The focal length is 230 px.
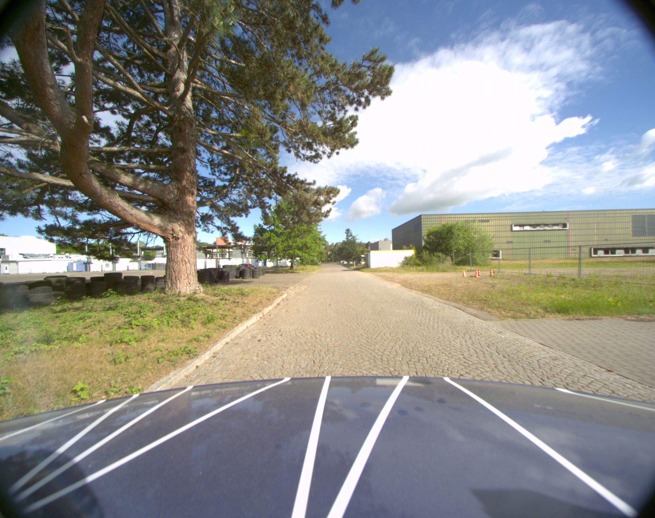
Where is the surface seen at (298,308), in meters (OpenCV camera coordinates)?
(-1.09, 1.70, 8.29)

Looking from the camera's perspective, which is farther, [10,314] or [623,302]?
[10,314]

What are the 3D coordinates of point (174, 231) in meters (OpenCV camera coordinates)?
(-5.01, -0.97, 7.48)

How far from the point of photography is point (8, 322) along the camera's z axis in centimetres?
590

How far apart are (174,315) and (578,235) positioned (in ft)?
221

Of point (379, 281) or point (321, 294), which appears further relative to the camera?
point (379, 281)

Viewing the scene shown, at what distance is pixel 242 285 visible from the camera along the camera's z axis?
16.2 m

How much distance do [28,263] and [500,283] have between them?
108 m

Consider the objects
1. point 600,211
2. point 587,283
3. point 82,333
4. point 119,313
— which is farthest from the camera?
point 600,211

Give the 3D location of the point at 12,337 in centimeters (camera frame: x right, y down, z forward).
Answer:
(-633, 152, 460)

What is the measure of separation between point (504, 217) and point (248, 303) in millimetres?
54903

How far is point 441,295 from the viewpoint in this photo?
10019 mm

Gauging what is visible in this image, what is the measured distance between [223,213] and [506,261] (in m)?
44.9

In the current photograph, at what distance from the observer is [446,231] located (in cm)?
3222

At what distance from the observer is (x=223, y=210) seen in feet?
40.1

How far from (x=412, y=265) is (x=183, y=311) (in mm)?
29236

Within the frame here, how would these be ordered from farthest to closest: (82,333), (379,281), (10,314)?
(379,281) → (10,314) → (82,333)

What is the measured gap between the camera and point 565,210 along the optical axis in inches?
1809

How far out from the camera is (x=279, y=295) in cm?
1029

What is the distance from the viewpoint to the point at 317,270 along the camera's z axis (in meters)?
37.2

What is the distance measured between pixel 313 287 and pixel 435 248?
2729 cm

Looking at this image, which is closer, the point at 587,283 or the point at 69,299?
the point at 69,299

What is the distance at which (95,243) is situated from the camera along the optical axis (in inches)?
464
